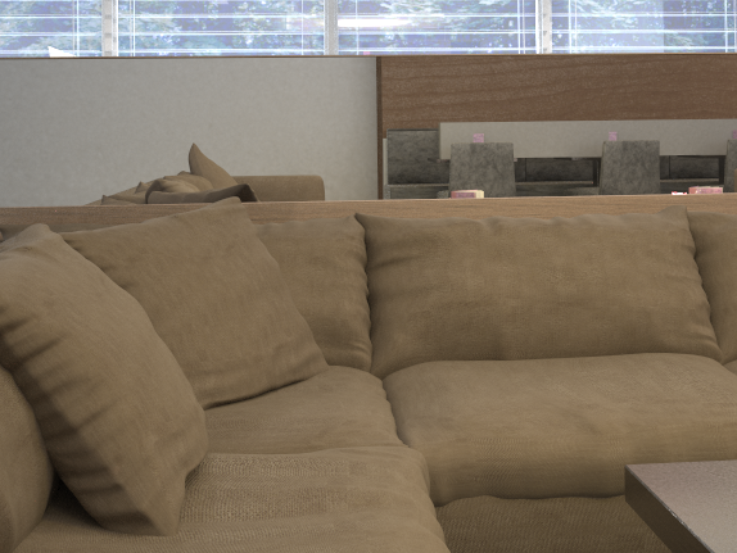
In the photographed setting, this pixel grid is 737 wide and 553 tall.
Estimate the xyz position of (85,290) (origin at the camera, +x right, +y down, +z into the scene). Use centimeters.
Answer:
(-36, 2, 148)

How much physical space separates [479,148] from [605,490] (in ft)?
3.24

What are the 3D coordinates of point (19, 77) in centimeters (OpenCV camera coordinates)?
(-75, -43, 242)

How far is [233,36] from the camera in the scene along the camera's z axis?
8.91m

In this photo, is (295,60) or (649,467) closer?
(649,467)

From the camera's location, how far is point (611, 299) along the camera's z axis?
221 cm

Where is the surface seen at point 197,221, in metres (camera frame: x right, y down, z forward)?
(-0.31, -0.10, 2.04)

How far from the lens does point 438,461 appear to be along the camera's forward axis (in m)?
1.71

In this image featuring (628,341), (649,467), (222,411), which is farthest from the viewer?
(628,341)

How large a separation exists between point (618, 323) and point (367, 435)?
26.6 inches

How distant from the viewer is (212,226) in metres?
2.06

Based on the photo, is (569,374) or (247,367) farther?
(569,374)

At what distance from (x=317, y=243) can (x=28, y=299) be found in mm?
953

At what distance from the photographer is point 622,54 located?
2505 millimetres

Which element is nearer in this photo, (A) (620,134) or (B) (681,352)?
(B) (681,352)

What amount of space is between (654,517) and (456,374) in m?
0.74

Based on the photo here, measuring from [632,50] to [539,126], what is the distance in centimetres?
704

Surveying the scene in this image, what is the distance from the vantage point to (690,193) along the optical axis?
8.39 feet

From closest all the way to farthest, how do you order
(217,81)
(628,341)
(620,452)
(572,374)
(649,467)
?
(649,467) < (620,452) < (572,374) < (628,341) < (217,81)

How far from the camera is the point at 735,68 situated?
2529 millimetres

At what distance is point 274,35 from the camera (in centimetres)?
893

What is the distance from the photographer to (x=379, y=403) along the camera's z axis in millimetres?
1961

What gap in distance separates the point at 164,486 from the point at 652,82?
5.28 ft
